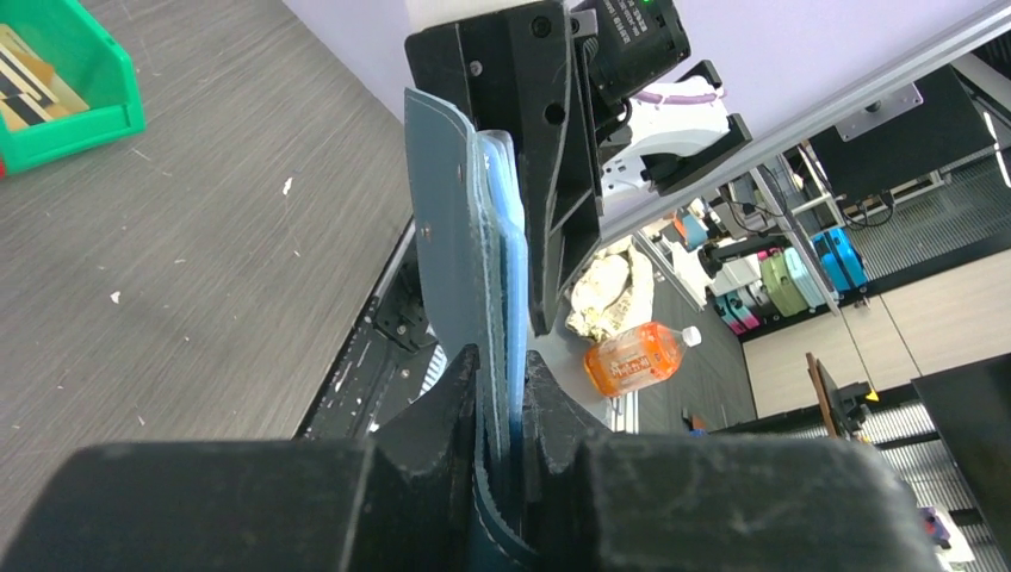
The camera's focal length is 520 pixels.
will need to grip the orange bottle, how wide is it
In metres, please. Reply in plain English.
In reality, the orange bottle is 0.099 metres wide.

